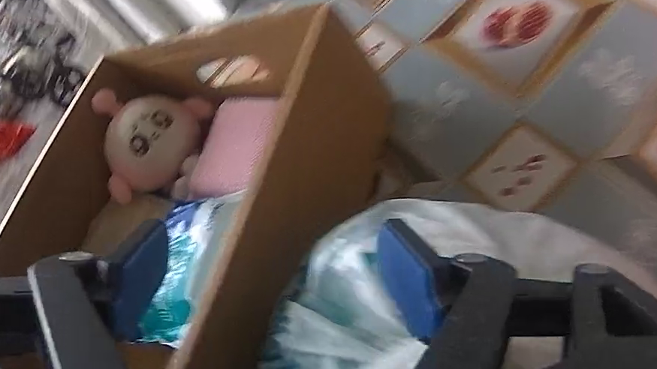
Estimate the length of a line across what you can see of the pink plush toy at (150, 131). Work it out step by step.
Actual size ≈ 9.7 cm
Opposite edges: (145, 192), (154, 95)
Size in pixels = √((154 - 145)² + (192 - 95)²) = 97 px
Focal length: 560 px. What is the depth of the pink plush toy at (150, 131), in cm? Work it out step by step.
Distance from the camera = focal length × actual size / size in pixels = 560 × 9.7 / 97 = 56.0 cm
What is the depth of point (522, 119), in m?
0.401
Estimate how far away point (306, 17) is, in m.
0.444
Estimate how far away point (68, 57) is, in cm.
212.9
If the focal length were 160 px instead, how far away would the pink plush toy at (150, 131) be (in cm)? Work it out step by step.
Distance from the camera = focal length × actual size / size in pixels = 160 × 9.7 / 97 = 16.0 cm
